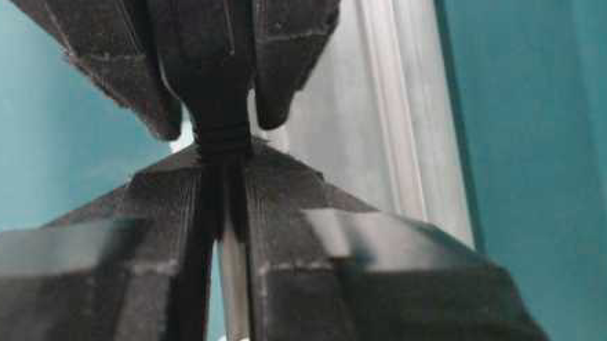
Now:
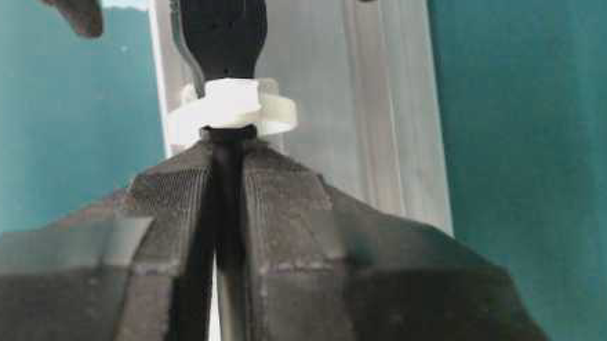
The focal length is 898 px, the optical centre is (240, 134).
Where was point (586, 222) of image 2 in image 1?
[562, 3]
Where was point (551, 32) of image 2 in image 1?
out of view
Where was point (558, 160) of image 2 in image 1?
out of view
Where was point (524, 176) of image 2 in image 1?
out of view
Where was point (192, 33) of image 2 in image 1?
moved
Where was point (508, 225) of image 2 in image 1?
[488, 8]
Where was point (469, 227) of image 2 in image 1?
[452, 10]
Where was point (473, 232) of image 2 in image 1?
[456, 15]
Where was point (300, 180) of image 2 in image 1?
on the gripper
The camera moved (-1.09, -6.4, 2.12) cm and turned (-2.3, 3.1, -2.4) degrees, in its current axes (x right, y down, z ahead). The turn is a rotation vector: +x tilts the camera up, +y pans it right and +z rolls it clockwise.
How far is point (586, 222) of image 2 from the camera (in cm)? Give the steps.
Match in image 1: (562, 3)
Lens distortion: small
With the camera's turn undone = (562, 3) rotated by (2.3, -3.1, 2.4) degrees = (516, -19)
Disparity in y = -19 − 222 = -241 px
Pixels from centre = -19 − 134 = -153 px
Depth = (focal length × move down − pixels from centre × move ahead) / disparity = (898 × (-6.4) − (-153) × 2.12) / (-241) = (-5747.2 − (-324.36)) / (-241) = -5422.84 / (-241) = 22.5 cm
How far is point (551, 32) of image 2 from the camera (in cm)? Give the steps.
Match in image 1: out of view, so can't triangulate
Estimated depth ≈ 22.2 cm
